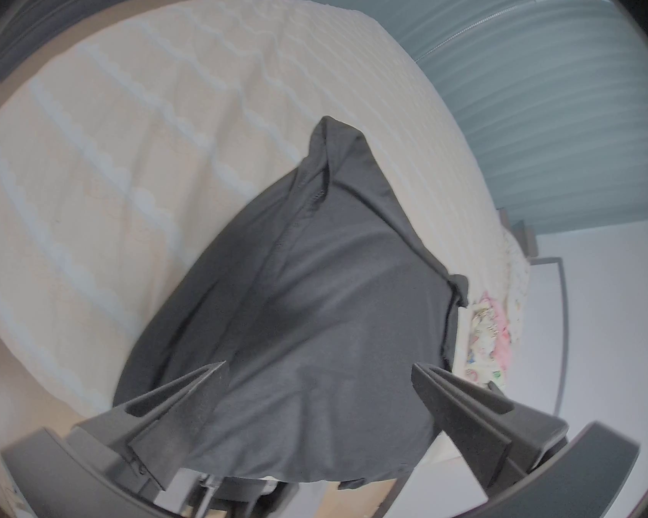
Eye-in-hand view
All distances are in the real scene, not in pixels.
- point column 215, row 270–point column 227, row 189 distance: 7.2 cm.
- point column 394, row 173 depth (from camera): 31.3 cm.
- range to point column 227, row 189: 15.9 cm.
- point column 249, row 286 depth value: 15.6 cm.
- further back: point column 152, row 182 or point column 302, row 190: Point column 302, row 190.
